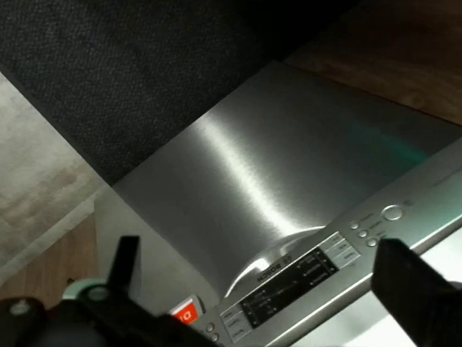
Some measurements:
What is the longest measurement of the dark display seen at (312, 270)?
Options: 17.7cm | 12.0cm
12.0cm
